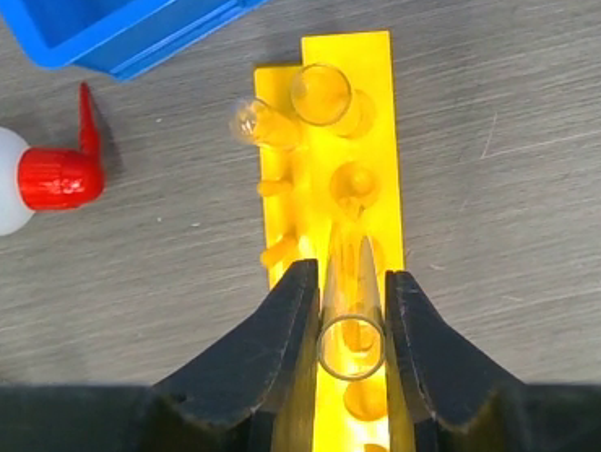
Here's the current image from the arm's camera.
Can you tell how far the surface at x=263, y=309 is from the camera?
approximately 11.3 cm
What is the Euclidean distance between the surface at x=449, y=215 and the surface at x=247, y=18?
approximately 16.2 cm
Camera distance of the surface at x=247, y=18?
approximately 36.7 cm
From where this photo was taken, how far away is the surface at x=226, y=192?
approximately 37.8 cm
Guess how far the surface at x=299, y=283 is from the lens.
approximately 13.0 cm
